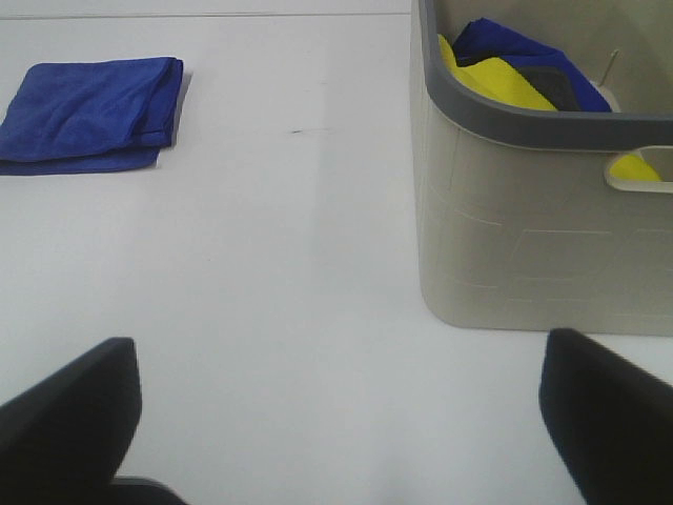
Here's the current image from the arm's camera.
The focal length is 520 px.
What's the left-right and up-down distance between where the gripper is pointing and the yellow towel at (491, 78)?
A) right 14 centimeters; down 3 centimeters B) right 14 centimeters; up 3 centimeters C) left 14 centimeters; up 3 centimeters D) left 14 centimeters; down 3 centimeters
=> B)
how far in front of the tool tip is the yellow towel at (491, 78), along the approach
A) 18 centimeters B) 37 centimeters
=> B)
